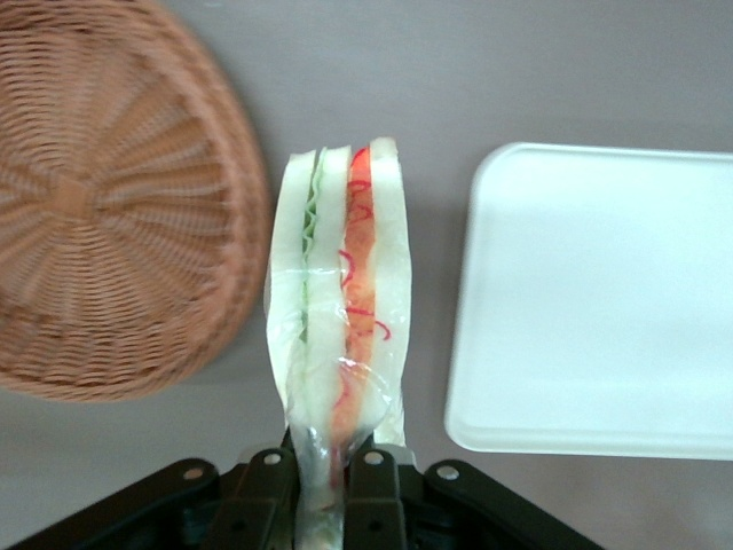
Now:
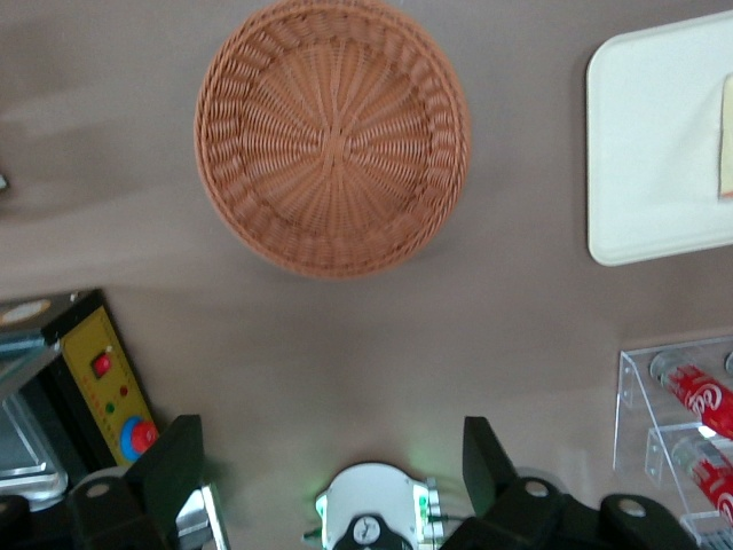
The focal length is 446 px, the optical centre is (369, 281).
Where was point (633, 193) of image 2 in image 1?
[519, 360]
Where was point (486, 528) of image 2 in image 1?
on the gripper
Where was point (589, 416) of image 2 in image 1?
out of view
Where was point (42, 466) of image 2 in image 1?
out of view
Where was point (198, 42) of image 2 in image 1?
out of view
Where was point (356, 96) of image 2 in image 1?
[116, 131]
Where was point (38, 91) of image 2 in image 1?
out of view
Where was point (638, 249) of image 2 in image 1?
[515, 434]
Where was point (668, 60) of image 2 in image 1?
[590, 194]
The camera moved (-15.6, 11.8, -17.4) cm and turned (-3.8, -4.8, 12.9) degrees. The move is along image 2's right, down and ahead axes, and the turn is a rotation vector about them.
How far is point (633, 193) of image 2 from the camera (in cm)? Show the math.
Match in image 1: (519, 360)
Lens distortion: small
Corrected for the turn = (519, 360) rotated by (3.8, 4.8, -12.9) degrees = (571, 292)
Disparity in y = 292 - 193 = 99 px
Pixels from centre = 292 - 281 = 11 px
Depth = (focal length * move down - pixels from centre * move ahead) / disparity = (446 * 11.8 - 11 * (-17.4)) / 99 = (5262.8 - (-191.4)) / 99 = 5454.2 / 99 = 55.1 cm
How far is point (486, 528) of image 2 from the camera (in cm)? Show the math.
Match in image 1: it moves with the camera, so can't triangulate
Estimated depth ~ 8.4 cm
